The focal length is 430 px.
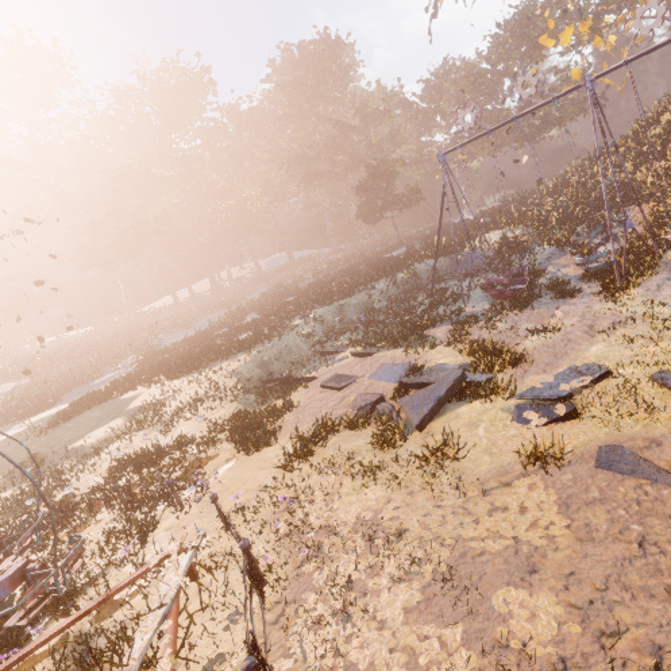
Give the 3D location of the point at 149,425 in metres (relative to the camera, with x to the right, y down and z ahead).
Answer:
(-6.81, 3.26, 16.17)

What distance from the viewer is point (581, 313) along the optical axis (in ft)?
40.2

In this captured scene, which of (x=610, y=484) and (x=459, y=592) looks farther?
(x=610, y=484)

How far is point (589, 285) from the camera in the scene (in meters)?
15.0

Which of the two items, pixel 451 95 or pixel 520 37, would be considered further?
pixel 451 95

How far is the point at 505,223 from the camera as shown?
91.0 feet

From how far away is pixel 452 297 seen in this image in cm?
1981

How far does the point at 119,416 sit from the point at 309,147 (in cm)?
4099

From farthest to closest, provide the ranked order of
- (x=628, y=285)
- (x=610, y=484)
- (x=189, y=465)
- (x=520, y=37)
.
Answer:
1. (x=520, y=37)
2. (x=628, y=285)
3. (x=189, y=465)
4. (x=610, y=484)

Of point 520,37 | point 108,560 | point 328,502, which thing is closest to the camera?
point 328,502

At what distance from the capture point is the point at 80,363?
137 ft

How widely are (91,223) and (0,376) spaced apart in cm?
2413

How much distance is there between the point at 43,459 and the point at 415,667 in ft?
56.8

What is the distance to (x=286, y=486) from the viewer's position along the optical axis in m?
8.82

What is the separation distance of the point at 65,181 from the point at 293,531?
87736 mm

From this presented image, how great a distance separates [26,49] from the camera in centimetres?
5078

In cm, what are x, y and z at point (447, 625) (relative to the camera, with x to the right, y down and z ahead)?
(120, 308, 483)

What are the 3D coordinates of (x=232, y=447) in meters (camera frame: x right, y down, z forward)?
(-2.80, 3.03, 12.10)

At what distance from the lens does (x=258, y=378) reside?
17714mm

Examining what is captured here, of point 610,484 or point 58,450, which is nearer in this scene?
point 610,484

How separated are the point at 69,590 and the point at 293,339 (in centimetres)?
1311

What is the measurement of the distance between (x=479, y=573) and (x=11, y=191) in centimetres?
6696

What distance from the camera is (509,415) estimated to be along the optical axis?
881 cm
